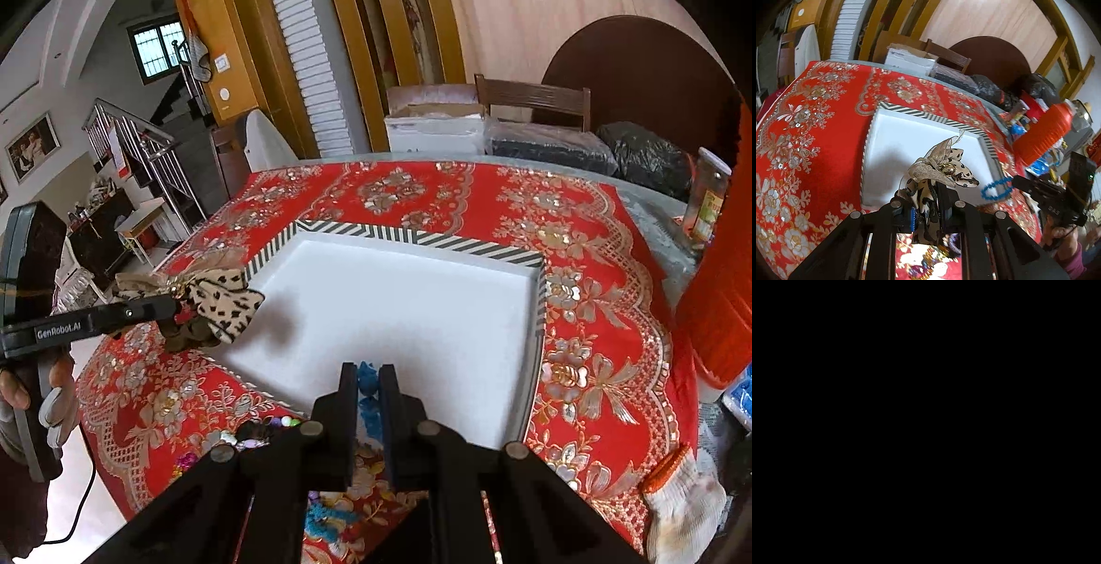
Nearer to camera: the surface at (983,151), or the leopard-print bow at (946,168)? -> The leopard-print bow at (946,168)
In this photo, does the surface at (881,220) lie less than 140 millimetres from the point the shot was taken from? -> Yes
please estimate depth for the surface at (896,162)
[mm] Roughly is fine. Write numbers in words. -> Two hundred forty-three millimetres
